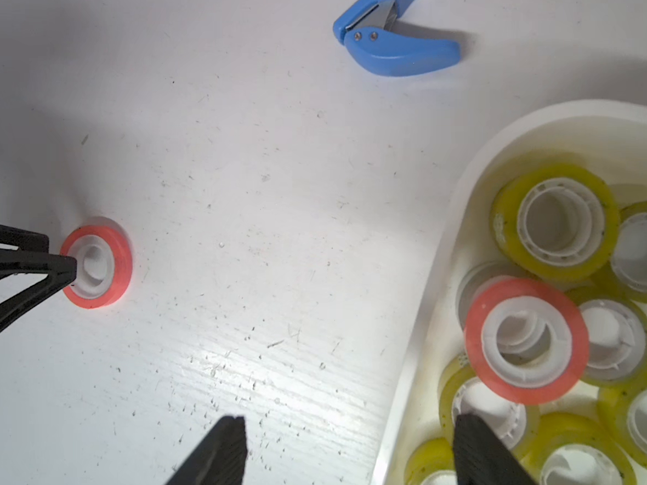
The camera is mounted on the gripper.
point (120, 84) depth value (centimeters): 25
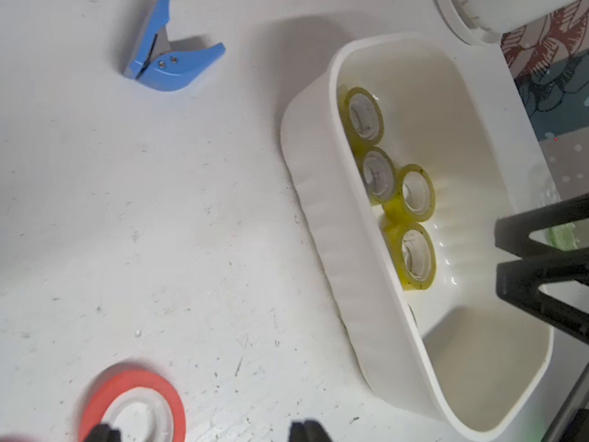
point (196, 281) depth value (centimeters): 25
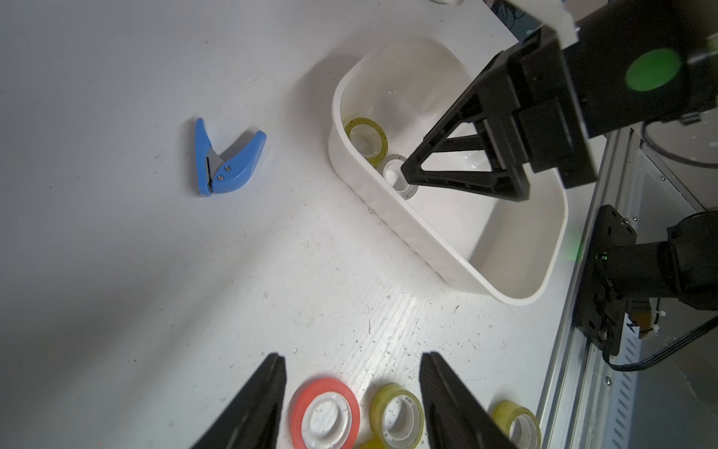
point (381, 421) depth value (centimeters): 20
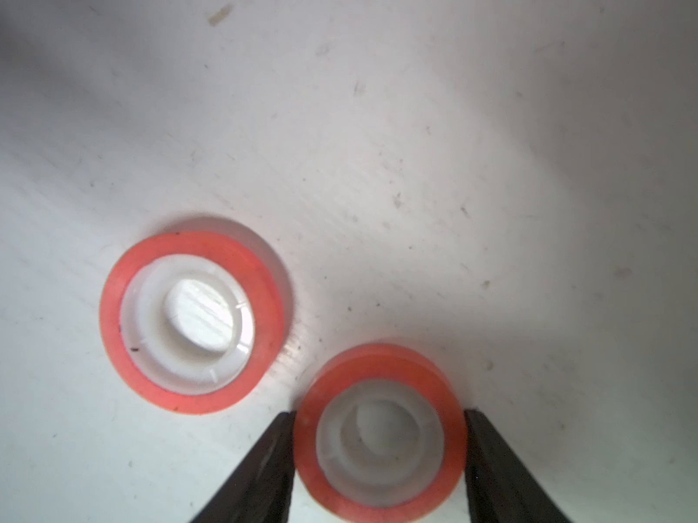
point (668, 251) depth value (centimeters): 8
